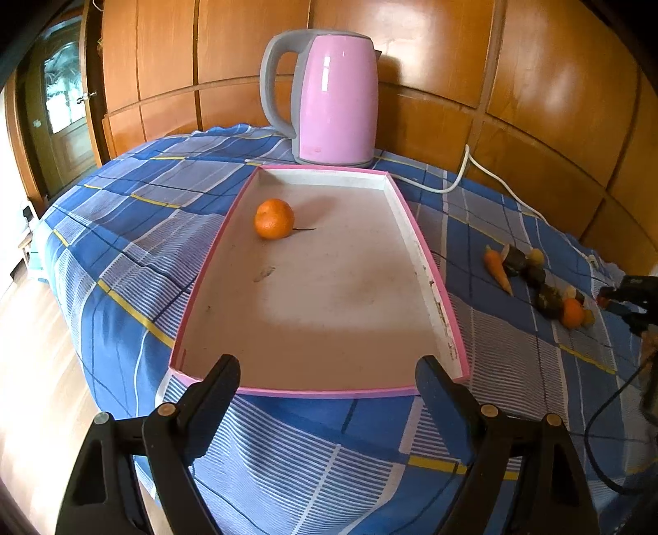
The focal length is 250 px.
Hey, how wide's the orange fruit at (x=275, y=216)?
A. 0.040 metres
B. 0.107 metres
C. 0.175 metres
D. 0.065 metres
A
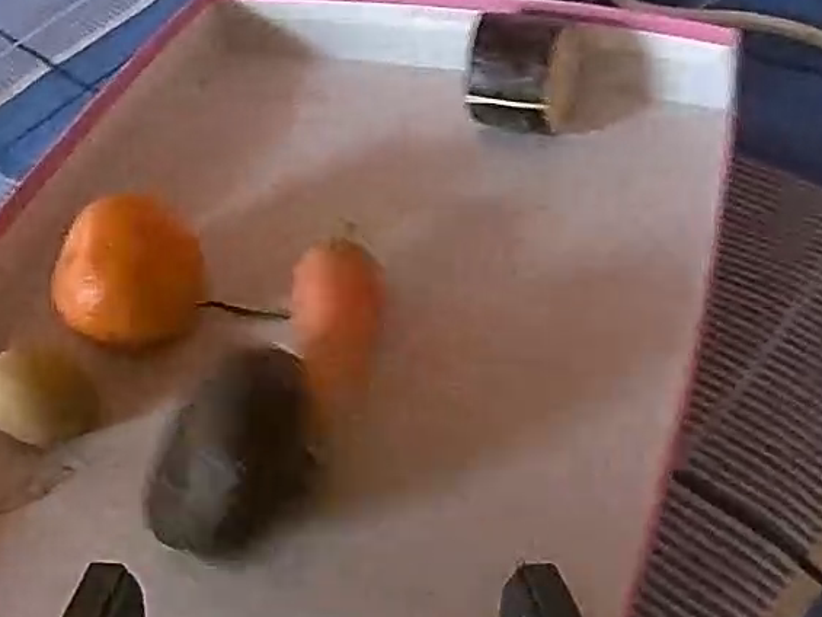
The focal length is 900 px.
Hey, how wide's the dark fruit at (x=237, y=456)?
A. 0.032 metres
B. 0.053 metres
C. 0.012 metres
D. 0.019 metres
A
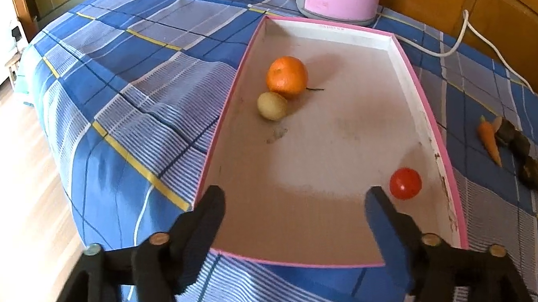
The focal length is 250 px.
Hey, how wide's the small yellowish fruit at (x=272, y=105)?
0.027 metres
